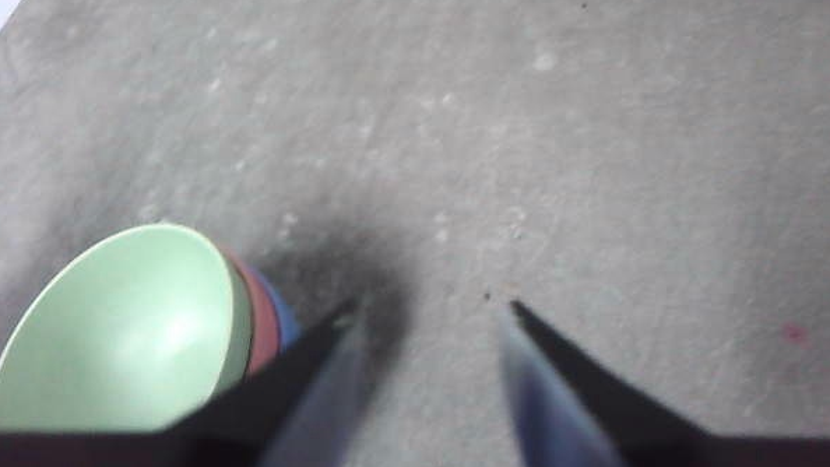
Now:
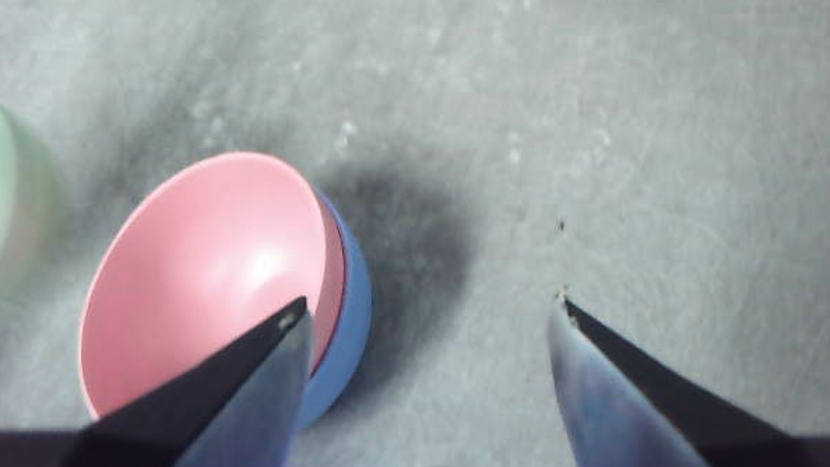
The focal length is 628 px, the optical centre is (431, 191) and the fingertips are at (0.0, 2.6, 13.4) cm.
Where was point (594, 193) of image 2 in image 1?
[514, 264]
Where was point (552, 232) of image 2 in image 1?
[479, 302]
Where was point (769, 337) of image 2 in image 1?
[672, 384]
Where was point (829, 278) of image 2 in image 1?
[719, 326]
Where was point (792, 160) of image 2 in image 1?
[680, 224]
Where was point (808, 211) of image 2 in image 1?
[696, 268]
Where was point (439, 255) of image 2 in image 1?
[377, 333]
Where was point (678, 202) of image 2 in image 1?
[586, 267]
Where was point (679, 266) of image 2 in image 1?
[591, 325]
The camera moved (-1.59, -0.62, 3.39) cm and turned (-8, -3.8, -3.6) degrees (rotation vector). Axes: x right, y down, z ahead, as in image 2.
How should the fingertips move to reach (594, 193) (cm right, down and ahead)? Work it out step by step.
Match in image 1: (514, 264)
Lens distortion: small
Without the rotation = (514, 264) rotated by (8, 3.8, 3.6) degrees = (554, 183)
Parallax in x = 554 - 594 = -40 px
Pixels from centre = 554 - 431 = 123 px
Depth = (focal length * move right - pixels from centre * move ahead) / parallax = (628 * (-1.59) - 123 * 3.39) / (-40) = (-998.52 - 416.97) / (-40) = -1415.49 / (-40) = 35.4 cm
Right of the camera = (x - centre x) * depth / focal length = (594 - 431) * 35.4 / 628 = 9.2 cm
Down from the camera = (y - centre y) * depth / focal length = (193 - 191) * 35.4 / 628 = 0.1 cm
From the fingertips = (right, down, depth) - fingertips = (9.2, 0.1, 35.4) - (0.0, 2.6, 13.4) = (9.2, -2.5, 22.0) cm
Between the fingers? no
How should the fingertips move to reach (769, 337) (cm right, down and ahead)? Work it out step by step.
Match in image 1: (672, 384)
Lens distortion: small
Without the rotation = (672, 384) rotated by (8, 3.8, 3.6) degrees = (702, 311)
Parallax in x = 702 - 769 = -67 px
Pixels from centre = 702 - 431 = 271 px
Depth = (focal length * move right - pixels from centre * move ahead) / parallax = (628 * (-1.59) - 271 * 3.39) / (-67) = (-998.52 - 918.69) / (-67) = -1917.21 / (-67) = 28.6 cm
Right of the camera = (x - centre x) * depth / focal length = (769 - 431) * 28.6 / 628 = 15.4 cm
Down from the camera = (y - centre y) * depth / focal length = (337 - 191) * 28.6 / 628 = 6.6 cm
From the fingertips = (right, down, depth) - fingertips = (15.4, 6.6, 28.6) - (0.0, 2.6, 13.4) = (15.4, 4.0, 15.2) cm
Between the fingers? no
